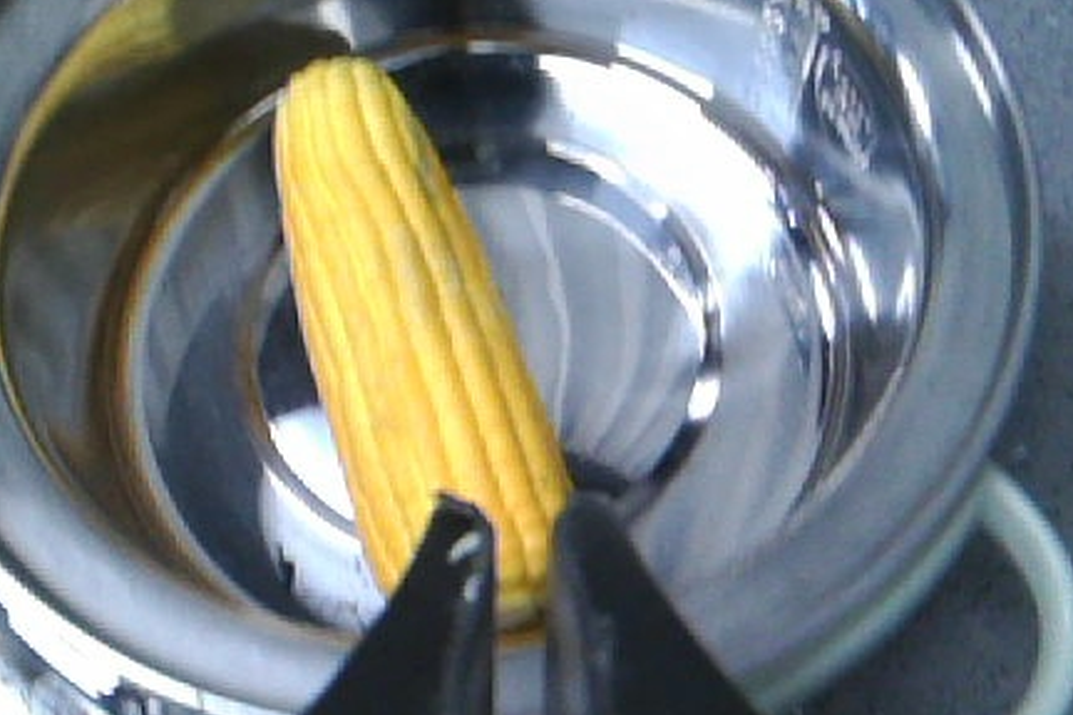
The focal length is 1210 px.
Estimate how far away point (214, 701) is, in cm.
19.9
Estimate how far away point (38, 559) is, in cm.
21.5
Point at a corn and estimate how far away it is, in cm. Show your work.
Position in the image: (421, 371)
Edges: (313, 372), (508, 316)
Apparent span = sqrt((508 - 313)**2 + (372 - 316)**2) = 203 px
Real span ~ 4.3 cm
Depth = focal length * real span / apparent span = 1210 * 4.3 / 203 = 25.6 cm
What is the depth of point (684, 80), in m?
0.329
